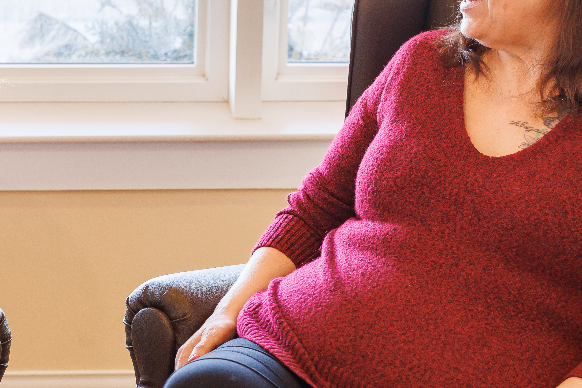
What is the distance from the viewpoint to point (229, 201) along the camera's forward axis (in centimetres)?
227

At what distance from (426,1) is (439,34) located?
0.20 meters

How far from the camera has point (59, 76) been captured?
2330 mm

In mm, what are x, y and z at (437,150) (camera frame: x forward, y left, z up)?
(1455, -198, 60)

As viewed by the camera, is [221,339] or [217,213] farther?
[217,213]

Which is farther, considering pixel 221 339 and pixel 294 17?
pixel 294 17

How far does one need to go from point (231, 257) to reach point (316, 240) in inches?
27.1

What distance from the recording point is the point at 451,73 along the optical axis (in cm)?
155

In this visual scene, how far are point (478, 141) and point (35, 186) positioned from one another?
107cm

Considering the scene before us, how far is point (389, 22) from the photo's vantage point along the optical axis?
177 cm

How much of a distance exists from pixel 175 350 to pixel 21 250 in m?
0.81

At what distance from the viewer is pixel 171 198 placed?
2242mm

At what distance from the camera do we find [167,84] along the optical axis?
2.37 meters

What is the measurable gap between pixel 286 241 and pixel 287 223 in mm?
31

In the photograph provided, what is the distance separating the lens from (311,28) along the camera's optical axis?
242 cm

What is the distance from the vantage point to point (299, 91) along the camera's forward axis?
2.42 meters

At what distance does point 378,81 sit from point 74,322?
1.01m

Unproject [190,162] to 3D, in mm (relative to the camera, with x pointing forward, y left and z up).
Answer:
(2211, 215, 67)

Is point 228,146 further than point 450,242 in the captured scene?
Yes

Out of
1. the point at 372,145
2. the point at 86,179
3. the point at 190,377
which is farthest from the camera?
the point at 86,179

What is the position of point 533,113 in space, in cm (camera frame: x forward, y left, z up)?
(145, -32, 11)

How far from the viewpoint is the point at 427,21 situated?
1.80 metres

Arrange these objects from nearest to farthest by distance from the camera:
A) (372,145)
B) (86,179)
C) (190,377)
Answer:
1. (190,377)
2. (372,145)
3. (86,179)
